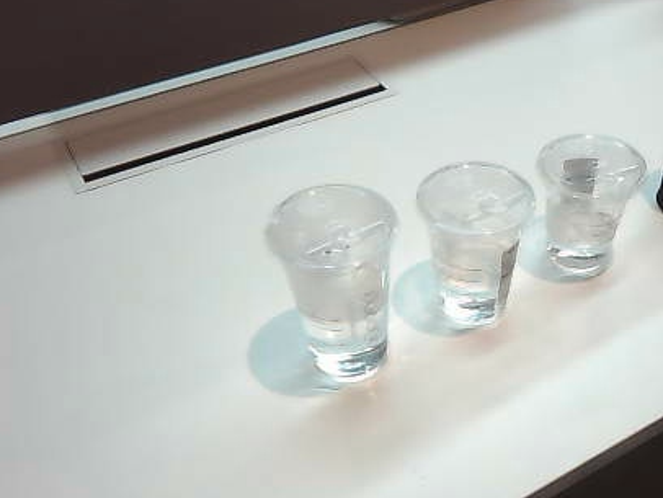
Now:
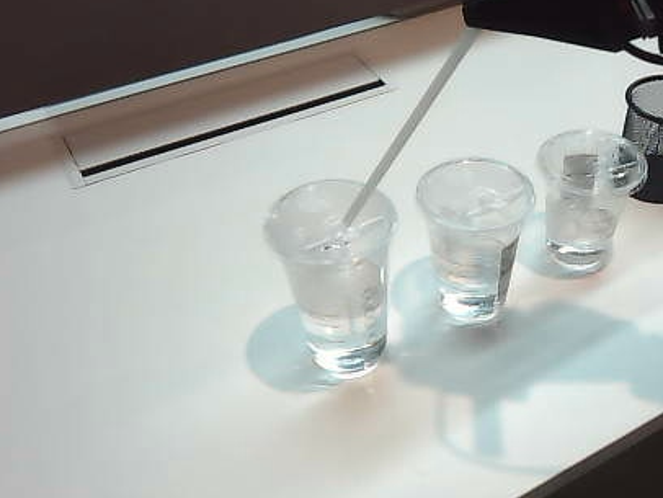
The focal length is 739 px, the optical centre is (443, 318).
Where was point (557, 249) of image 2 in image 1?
[557, 252]
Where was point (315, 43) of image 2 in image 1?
[319, 47]
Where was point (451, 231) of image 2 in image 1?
[451, 234]
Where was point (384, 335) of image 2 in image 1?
[385, 339]
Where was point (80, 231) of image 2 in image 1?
[82, 236]
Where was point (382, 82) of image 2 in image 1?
[383, 87]
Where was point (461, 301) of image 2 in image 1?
[462, 305]
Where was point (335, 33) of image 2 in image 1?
[337, 38]
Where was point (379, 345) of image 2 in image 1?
[380, 348]
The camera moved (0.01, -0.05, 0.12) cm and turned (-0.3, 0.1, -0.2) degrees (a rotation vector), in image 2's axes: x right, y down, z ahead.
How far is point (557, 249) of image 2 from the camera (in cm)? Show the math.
Match in image 1: (557, 252)
Lens distortion: small
With the camera's turn undone = (557, 252) rotated by (0.3, -0.1, 0.2) degrees = (556, 249)
Shift in x = 556 − 557 = -1 px, too small to triangulate
Depth by eye ≈ 70.3 cm
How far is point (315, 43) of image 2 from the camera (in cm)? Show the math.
Match in image 1: (319, 47)
Lens distortion: small
With the camera's turn undone = (319, 47) rotated by (0.3, -0.1, 0.2) degrees = (318, 42)
Shift in x = 318 − 315 = 3 px, too small to triangulate
Depth by eye ≈ 101.7 cm
